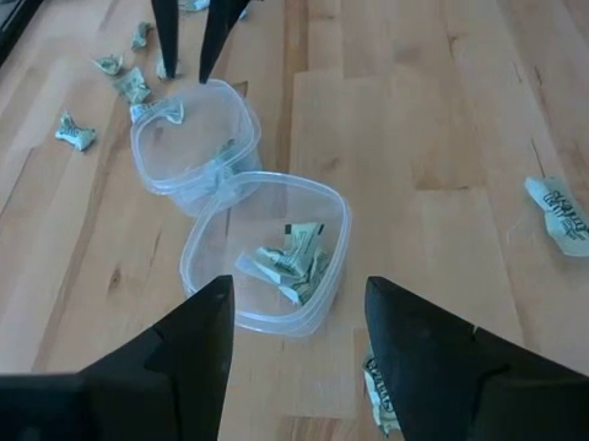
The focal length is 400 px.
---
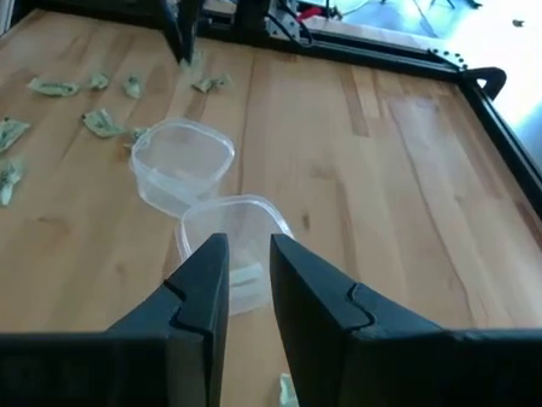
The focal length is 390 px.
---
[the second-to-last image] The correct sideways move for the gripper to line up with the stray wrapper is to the right.
